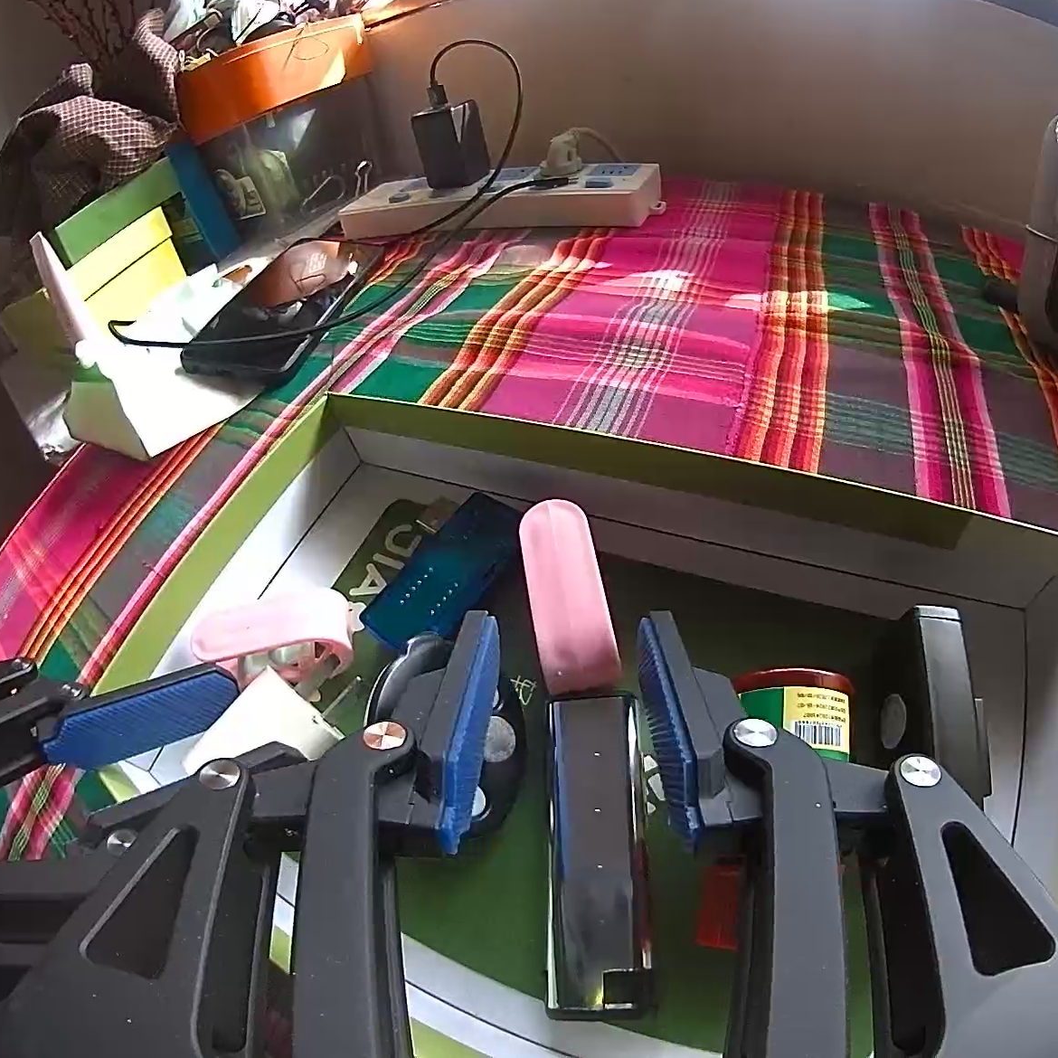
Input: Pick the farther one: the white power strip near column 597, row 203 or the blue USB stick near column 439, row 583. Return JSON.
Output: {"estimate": "white power strip"}
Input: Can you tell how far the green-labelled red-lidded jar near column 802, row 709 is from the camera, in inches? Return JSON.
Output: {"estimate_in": 3.6}
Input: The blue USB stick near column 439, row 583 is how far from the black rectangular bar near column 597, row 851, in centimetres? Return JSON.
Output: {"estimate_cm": 7.9}
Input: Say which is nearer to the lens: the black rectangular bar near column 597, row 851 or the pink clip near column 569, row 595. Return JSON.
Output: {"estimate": "black rectangular bar"}
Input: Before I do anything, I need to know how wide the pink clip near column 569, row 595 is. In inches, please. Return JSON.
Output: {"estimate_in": 0.7}
